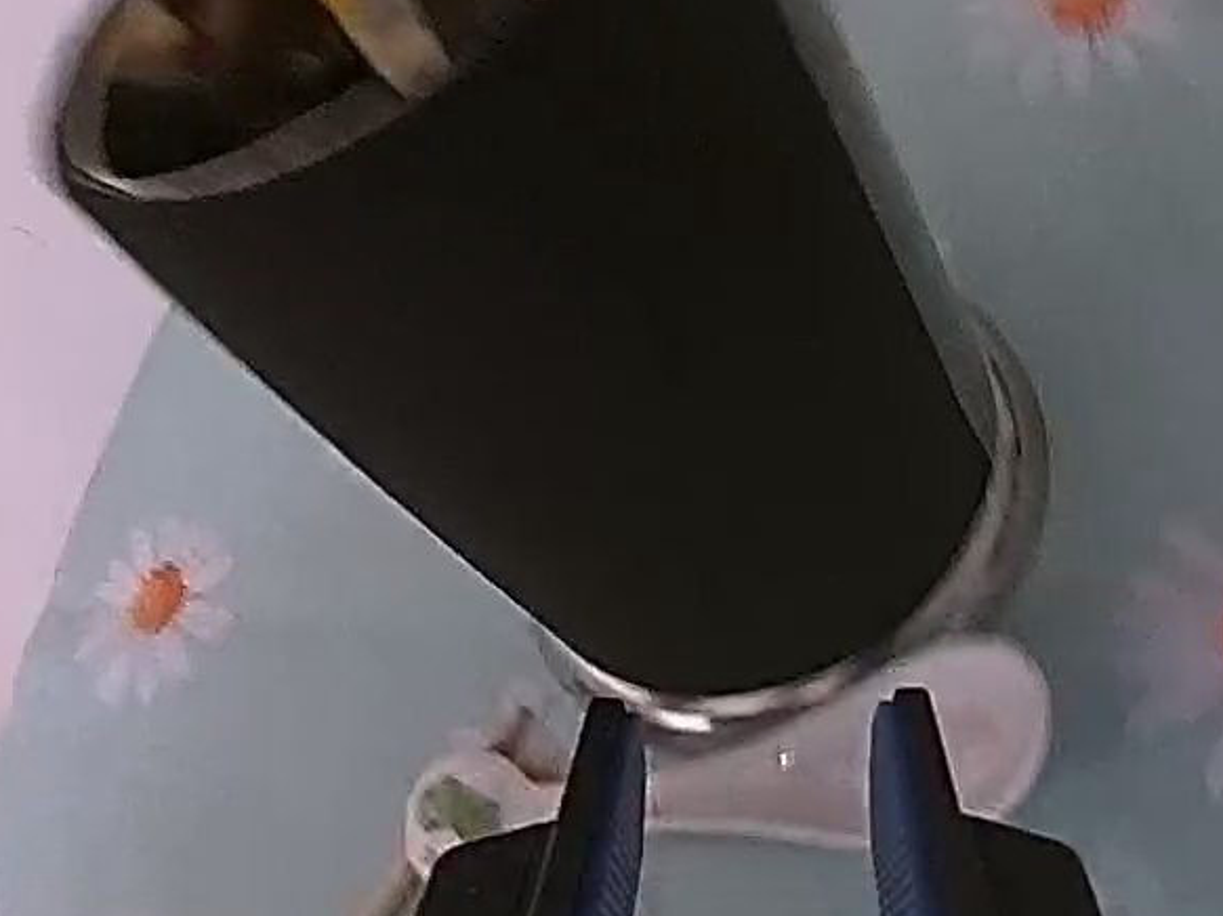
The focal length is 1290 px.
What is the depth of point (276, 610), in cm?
32.1
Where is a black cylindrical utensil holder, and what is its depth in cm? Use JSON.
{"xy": [614, 301], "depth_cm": 15.7}
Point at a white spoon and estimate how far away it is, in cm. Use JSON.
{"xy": [789, 784], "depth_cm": 24.3}
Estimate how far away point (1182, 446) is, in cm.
24.9
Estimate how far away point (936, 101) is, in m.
0.328
